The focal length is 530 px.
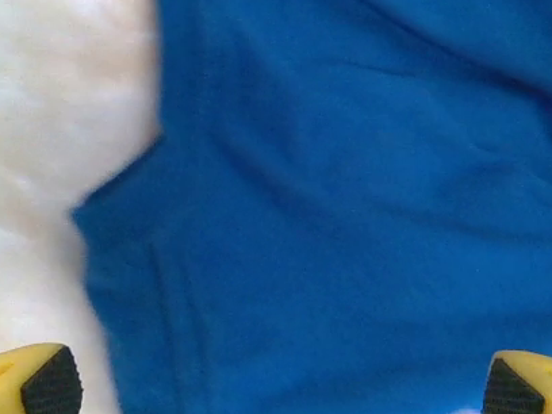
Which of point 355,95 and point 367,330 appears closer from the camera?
point 367,330

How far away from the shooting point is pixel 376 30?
0.795 ft

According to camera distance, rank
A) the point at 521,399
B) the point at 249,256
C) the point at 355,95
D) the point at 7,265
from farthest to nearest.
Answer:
the point at 355,95 → the point at 249,256 → the point at 7,265 → the point at 521,399

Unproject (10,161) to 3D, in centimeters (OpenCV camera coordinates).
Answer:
(-9.2, -1.6, 18.4)

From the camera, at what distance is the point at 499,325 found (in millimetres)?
205

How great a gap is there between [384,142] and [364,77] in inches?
1.26

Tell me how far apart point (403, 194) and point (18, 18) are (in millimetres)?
165

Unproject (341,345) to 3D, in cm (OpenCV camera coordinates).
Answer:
(2.4, 5.1, 19.8)

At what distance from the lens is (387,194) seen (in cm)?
22.0

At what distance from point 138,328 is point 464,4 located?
8.29 inches

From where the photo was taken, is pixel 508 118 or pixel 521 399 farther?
pixel 508 118

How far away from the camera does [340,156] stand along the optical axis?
220mm

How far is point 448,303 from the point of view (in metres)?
0.21

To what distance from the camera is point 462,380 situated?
0.649ft

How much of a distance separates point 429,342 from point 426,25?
0.472ft

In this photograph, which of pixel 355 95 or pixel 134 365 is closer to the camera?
pixel 134 365

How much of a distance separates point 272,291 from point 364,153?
2.74 inches

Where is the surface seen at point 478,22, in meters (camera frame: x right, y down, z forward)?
(0.099, -0.091, 0.256)

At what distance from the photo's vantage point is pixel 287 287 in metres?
0.20

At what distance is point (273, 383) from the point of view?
19.1cm

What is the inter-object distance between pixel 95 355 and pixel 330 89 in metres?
0.14

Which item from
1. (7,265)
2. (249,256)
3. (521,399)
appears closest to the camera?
(521,399)

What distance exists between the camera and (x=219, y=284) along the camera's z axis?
197mm
